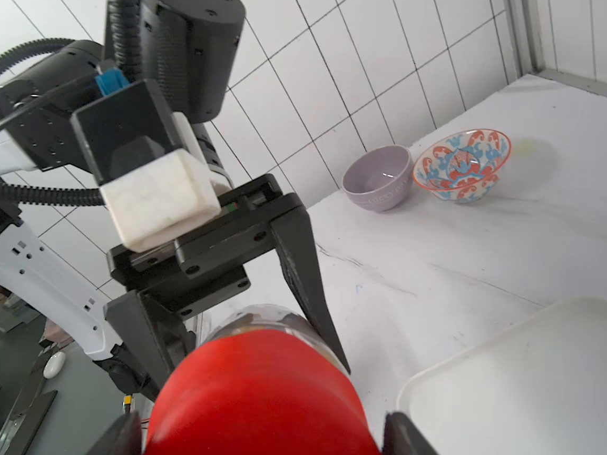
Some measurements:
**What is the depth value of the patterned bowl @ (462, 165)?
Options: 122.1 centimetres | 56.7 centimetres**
56.7 centimetres

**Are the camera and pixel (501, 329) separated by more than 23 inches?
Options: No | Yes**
No

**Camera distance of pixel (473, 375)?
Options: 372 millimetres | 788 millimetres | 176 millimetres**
372 millimetres

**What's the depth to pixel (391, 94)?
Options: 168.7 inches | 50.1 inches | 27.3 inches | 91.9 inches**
27.3 inches

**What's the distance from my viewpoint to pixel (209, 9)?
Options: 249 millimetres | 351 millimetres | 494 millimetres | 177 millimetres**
177 millimetres

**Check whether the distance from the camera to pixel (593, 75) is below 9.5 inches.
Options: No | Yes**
No

